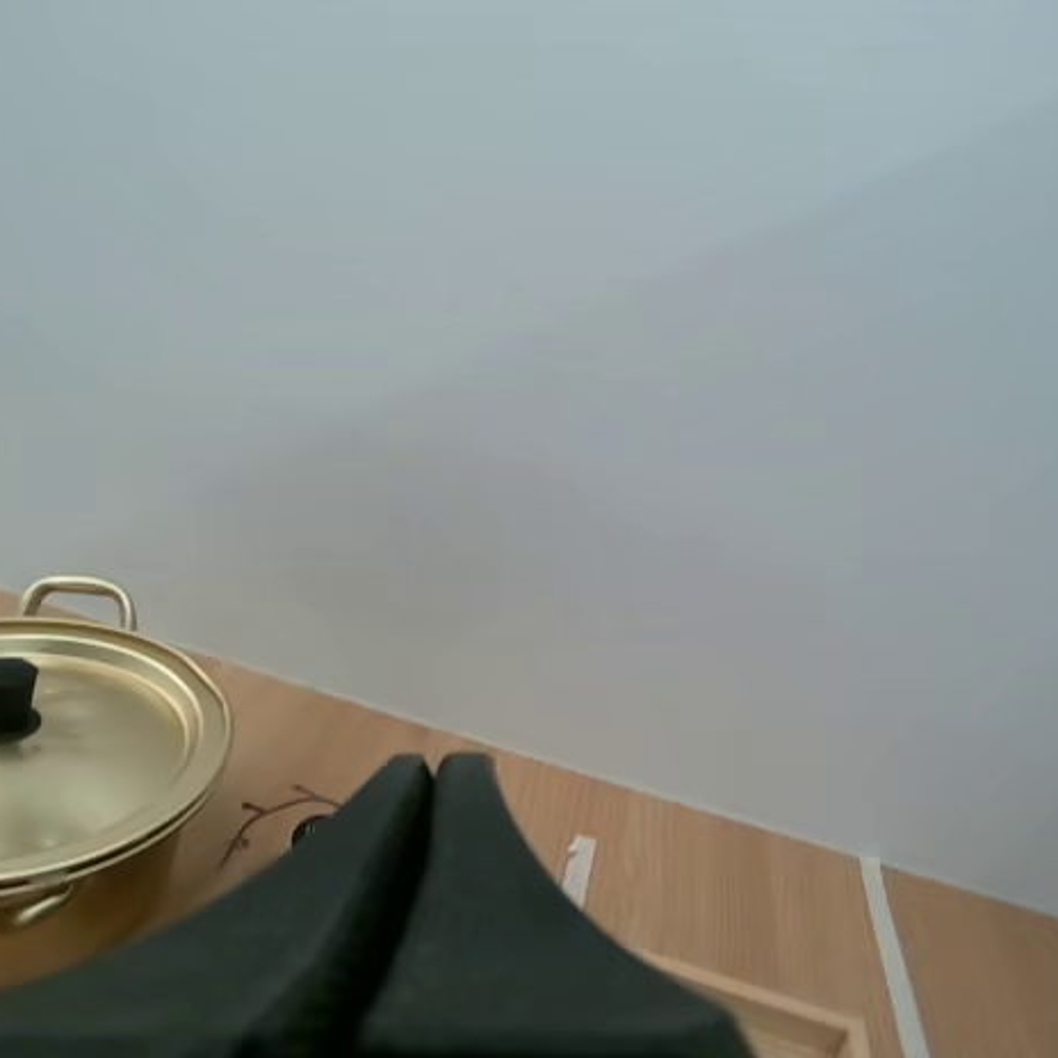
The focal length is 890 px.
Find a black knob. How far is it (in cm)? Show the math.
Position in the image: (3, 682)
Opposite edges: (0, 657), (0, 742)
Size in the image = 742 - 657 = 85 px
Physical size ≈ 3.2 cm
Depth = focal length × physical size / size in the image = 890 × 3.2 / 85 = 33.5 cm
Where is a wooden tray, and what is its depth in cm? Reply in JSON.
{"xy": [810, 1047], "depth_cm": 36.5}
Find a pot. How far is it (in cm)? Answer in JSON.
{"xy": [10, 774], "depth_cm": 31.7}
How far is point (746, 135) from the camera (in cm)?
40.2
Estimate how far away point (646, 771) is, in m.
0.523
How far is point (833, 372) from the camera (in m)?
0.429
